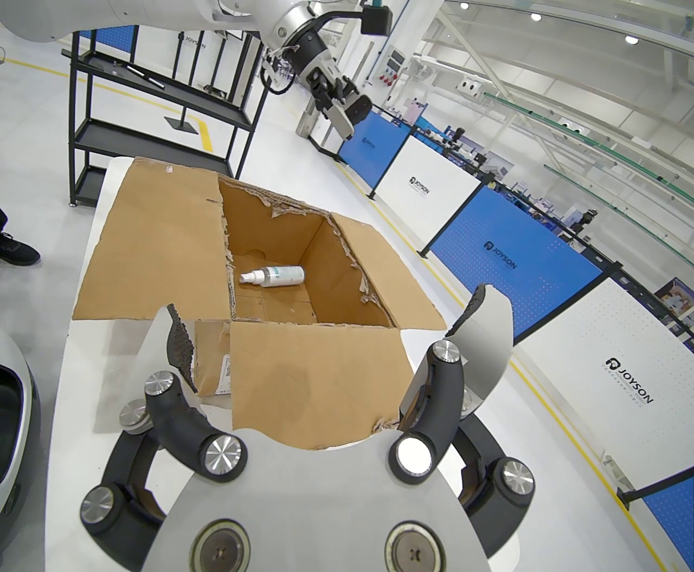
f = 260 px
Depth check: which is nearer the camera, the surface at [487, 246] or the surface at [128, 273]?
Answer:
It looks like the surface at [128, 273] is nearer.
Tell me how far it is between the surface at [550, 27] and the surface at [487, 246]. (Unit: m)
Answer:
Roughly 4.76 m.
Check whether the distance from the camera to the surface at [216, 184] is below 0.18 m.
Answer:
no
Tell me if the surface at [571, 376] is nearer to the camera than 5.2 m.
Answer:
yes
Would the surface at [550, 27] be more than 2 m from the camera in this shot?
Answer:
yes
